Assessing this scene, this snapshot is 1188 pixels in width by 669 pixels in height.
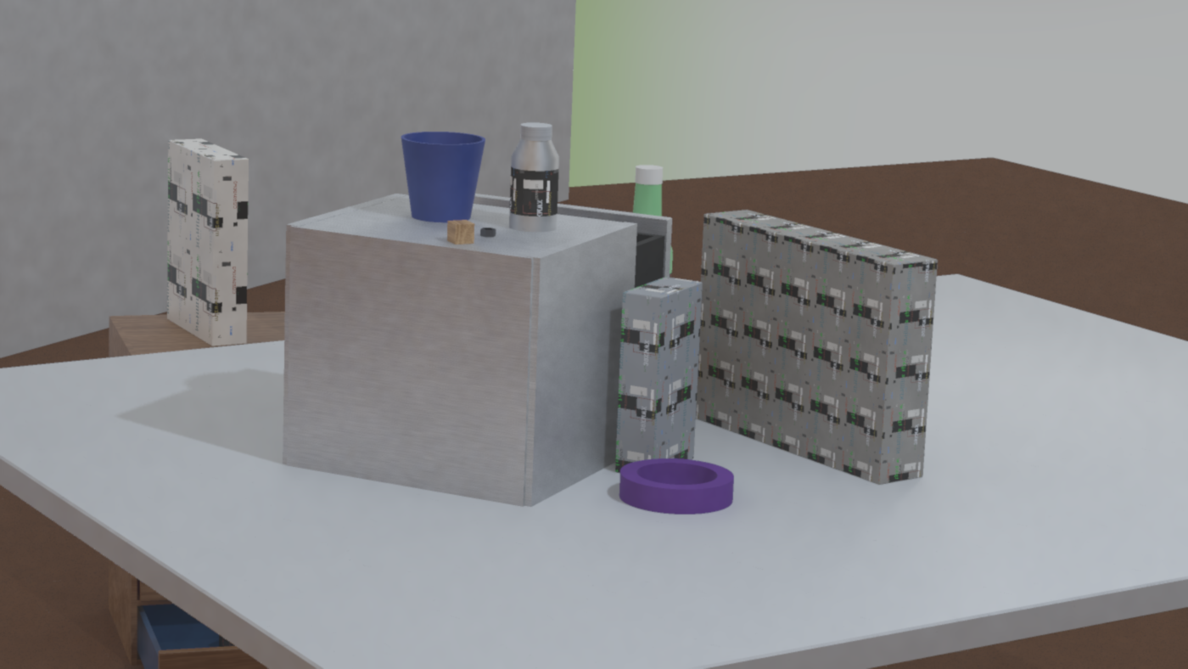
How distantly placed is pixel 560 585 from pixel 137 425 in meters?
0.634

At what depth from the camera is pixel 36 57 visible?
583.2 cm

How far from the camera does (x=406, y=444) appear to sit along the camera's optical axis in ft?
8.580

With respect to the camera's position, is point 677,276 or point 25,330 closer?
point 25,330

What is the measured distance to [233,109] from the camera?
648.6 centimetres

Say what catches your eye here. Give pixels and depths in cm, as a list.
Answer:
- box (816, 343): 274.7 cm

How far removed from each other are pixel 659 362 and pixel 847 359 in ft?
0.627

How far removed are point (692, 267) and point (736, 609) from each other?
4.811 m

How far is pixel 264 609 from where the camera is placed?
225.8 centimetres

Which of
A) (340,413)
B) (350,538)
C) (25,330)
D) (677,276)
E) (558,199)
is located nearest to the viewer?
(350,538)

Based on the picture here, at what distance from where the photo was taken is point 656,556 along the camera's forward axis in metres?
2.439

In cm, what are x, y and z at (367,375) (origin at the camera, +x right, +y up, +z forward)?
(-21.3, -3.9, 262.0)

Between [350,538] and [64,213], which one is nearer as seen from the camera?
[350,538]

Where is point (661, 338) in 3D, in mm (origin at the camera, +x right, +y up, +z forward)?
(64, -4, 2656)

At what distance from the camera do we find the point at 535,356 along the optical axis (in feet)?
8.343

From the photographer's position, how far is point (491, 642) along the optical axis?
2.201 metres

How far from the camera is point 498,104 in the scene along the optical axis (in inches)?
298.12

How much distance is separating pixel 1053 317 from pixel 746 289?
2.560 ft
